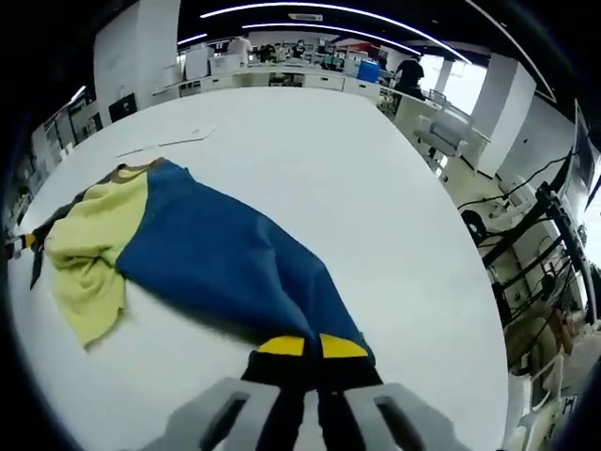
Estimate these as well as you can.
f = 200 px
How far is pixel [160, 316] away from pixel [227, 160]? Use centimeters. roughly 23.2 centimetres
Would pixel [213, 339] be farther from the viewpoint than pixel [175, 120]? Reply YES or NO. NO
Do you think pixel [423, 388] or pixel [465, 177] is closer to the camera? pixel [423, 388]
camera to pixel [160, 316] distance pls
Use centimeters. roughly 12.3 centimetres
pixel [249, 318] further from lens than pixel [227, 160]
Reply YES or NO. NO
